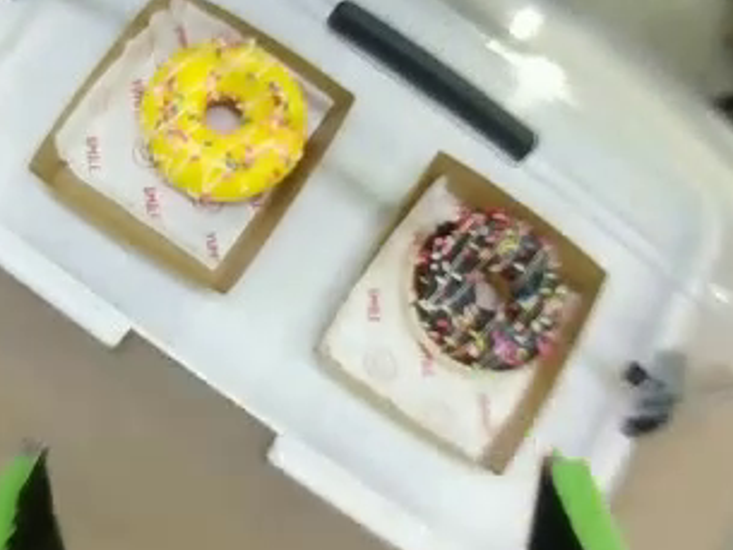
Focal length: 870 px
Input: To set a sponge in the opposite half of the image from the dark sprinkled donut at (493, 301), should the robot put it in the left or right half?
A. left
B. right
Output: A
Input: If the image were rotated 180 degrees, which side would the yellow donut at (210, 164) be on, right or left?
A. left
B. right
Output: B
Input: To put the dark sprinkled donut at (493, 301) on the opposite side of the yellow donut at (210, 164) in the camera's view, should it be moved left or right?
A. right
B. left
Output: B
